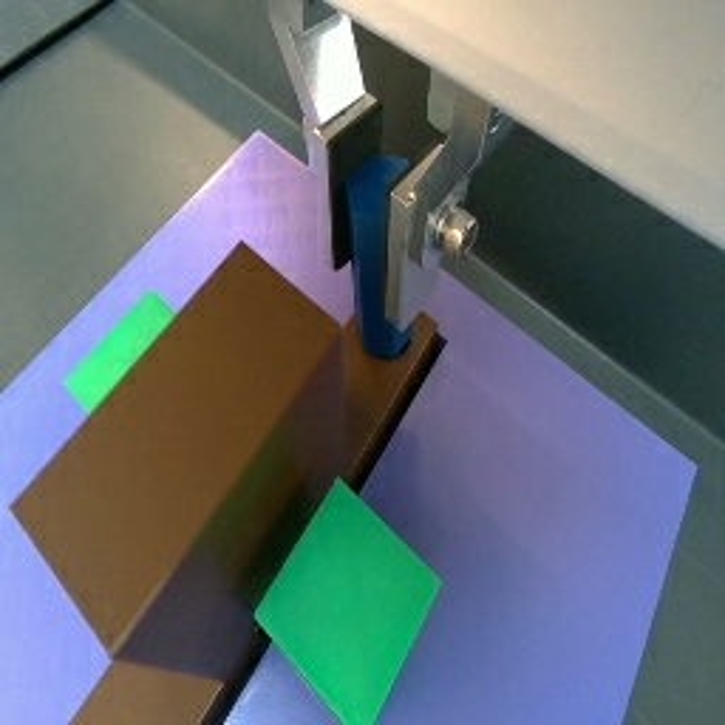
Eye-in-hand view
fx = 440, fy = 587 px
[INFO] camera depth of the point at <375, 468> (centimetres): 16.5
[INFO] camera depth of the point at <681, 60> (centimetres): 5.5
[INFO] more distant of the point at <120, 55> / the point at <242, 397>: point at <120, 55>
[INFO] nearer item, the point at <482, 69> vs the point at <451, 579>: point at <482, 69>
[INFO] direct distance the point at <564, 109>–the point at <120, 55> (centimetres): 38.0
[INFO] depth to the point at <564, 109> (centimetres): 6.5
